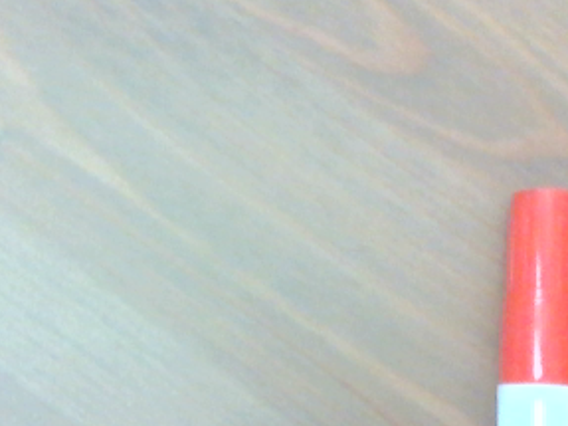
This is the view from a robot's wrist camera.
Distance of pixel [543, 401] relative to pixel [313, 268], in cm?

That's roughly 5.3 cm.

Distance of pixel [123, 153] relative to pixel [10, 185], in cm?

That's roughly 2.5 cm.

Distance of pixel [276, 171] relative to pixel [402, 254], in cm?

That's roughly 3.2 cm.

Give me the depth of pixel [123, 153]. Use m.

Approximately 0.254 m.

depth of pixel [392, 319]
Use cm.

Estimated at 25.5 cm.

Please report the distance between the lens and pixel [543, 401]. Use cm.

The depth is 23.7 cm.

